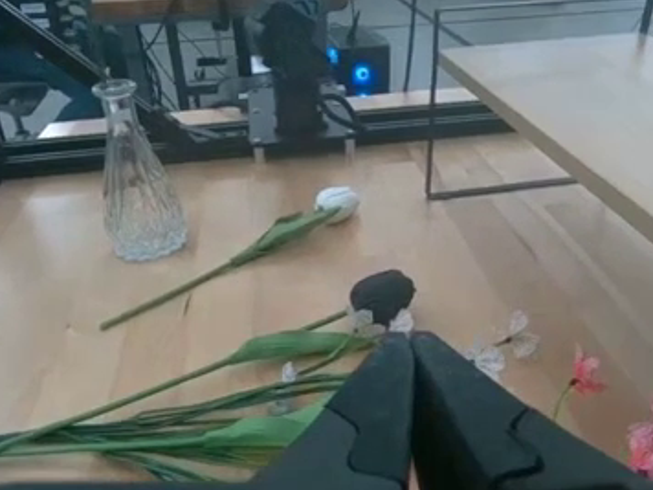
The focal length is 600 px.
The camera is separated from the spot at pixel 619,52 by 49 cm.
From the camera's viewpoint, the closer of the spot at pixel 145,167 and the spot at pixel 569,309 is the spot at pixel 569,309.
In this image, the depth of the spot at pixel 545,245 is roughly 51 cm.
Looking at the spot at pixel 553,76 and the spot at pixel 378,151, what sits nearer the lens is the spot at pixel 553,76.
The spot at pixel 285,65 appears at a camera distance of 67 cm.
